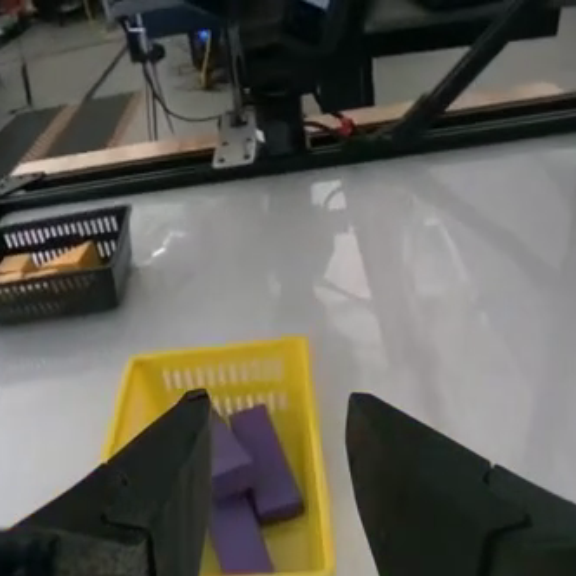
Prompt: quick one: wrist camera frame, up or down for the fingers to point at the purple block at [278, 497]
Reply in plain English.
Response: For pointing at the purple block at [278, 497], the required shift in the wrist image is down.

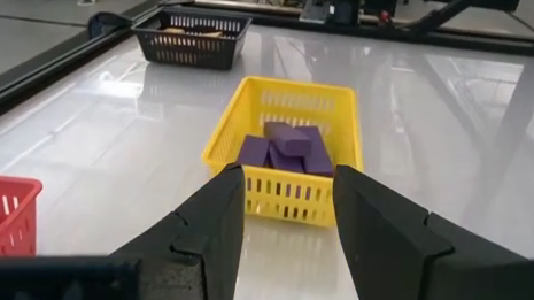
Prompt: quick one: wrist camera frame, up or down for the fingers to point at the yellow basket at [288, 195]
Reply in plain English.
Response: For pointing at the yellow basket, the required shift in the wrist image is down.

